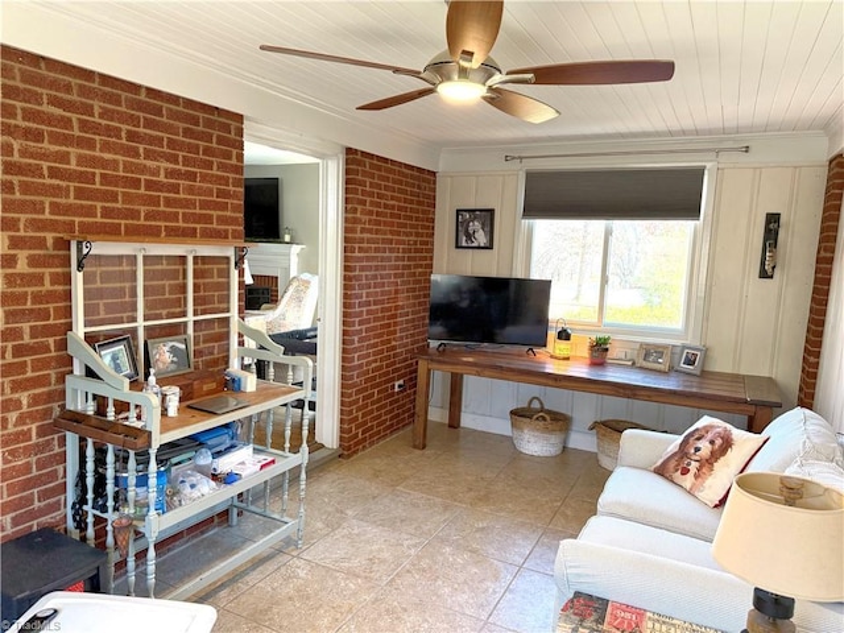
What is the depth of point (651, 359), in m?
3.982
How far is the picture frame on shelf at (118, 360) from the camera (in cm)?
232.8
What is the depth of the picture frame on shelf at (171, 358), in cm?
255.3
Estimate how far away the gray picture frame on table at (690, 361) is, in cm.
390.6
